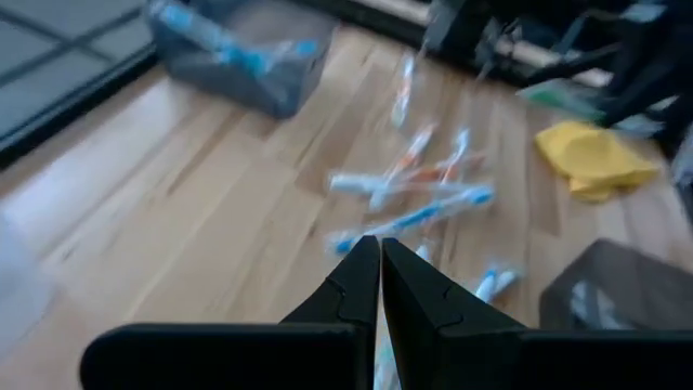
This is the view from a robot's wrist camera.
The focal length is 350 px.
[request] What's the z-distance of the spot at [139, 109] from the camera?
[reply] Approximately 395 mm.
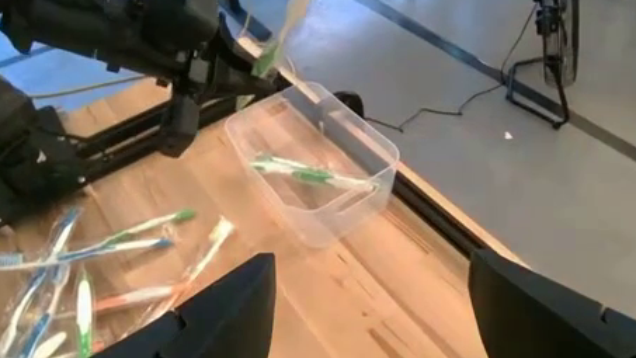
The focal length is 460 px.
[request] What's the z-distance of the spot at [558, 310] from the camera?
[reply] Approximately 70 mm.
